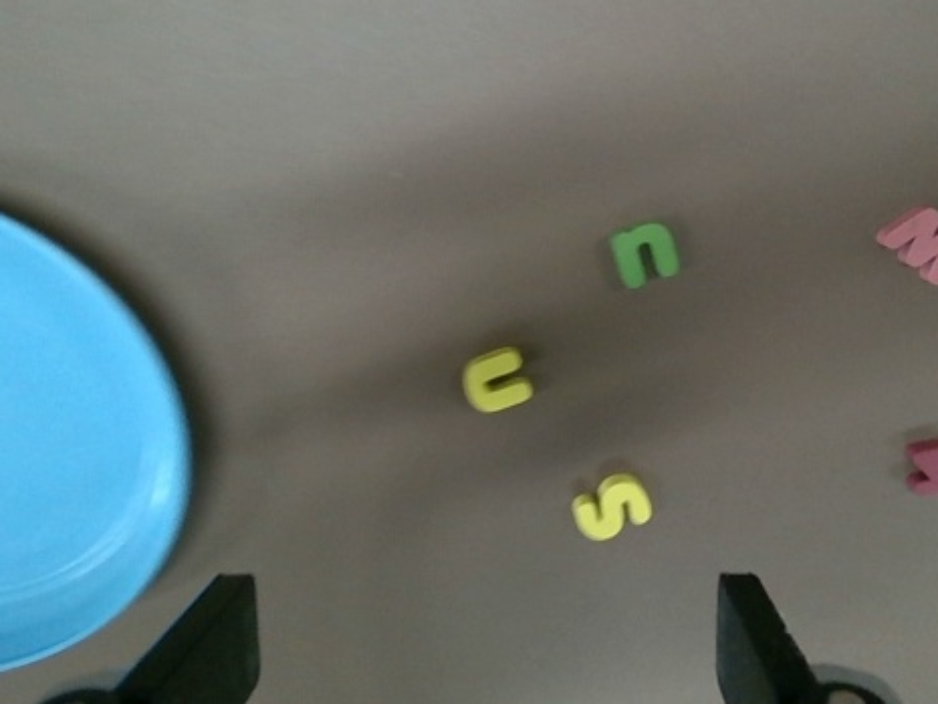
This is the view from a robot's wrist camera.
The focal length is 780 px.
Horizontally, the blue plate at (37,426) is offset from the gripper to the left.
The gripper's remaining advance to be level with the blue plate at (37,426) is 13 centimetres.
